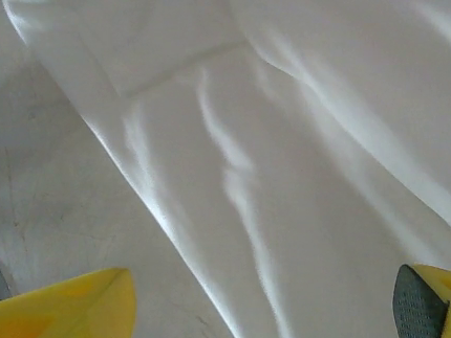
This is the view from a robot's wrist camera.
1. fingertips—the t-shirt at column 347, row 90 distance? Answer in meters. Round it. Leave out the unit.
0.11
